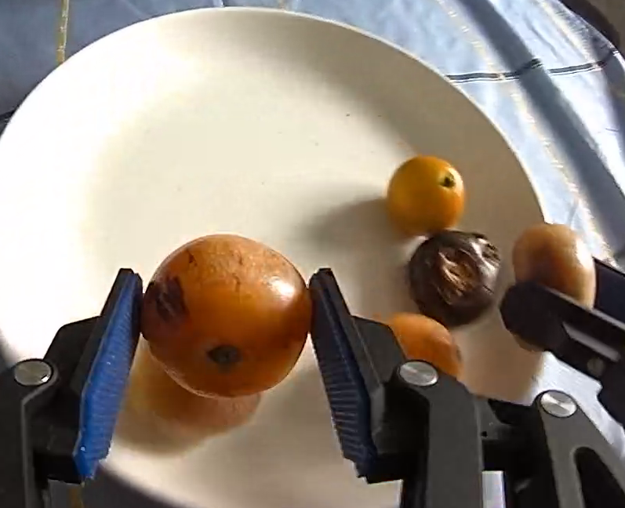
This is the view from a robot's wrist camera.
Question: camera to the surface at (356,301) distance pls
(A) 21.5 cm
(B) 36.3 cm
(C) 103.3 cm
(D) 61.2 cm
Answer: A

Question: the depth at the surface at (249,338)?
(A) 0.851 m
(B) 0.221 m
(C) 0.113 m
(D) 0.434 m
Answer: C

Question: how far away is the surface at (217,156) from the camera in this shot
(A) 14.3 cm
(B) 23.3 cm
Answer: B

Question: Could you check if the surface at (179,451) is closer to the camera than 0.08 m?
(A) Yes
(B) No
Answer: B

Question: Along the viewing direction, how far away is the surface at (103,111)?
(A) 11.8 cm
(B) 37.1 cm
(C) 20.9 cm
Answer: C

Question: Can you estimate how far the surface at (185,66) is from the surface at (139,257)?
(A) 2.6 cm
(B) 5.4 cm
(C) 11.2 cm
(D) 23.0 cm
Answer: C

